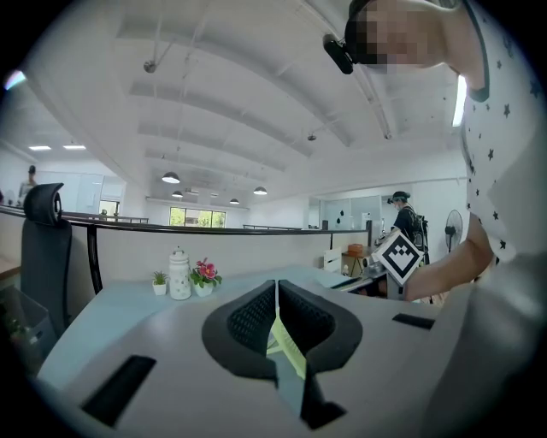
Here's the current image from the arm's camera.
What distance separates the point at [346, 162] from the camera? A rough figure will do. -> 3.56 metres
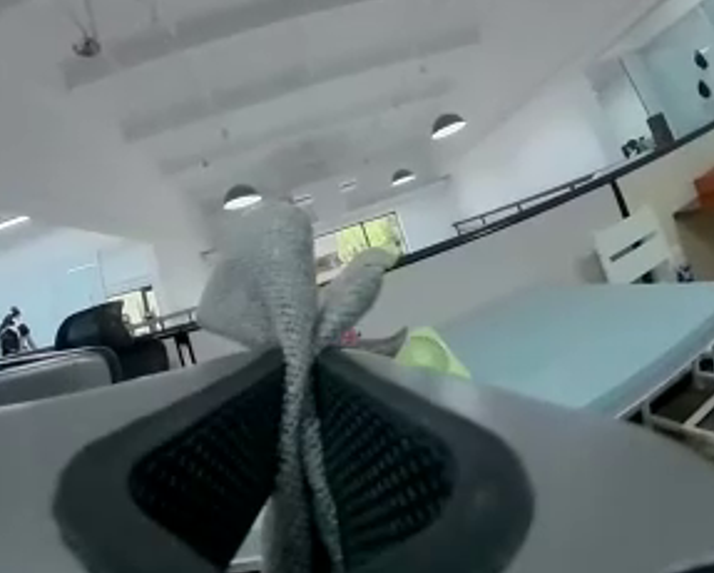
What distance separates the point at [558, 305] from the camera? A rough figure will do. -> 1.08 metres
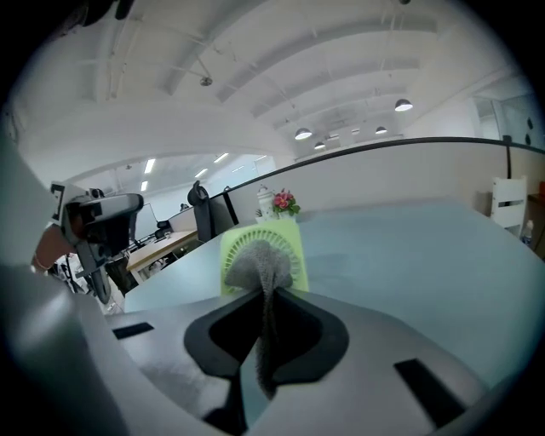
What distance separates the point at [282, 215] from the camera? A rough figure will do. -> 0.52 metres
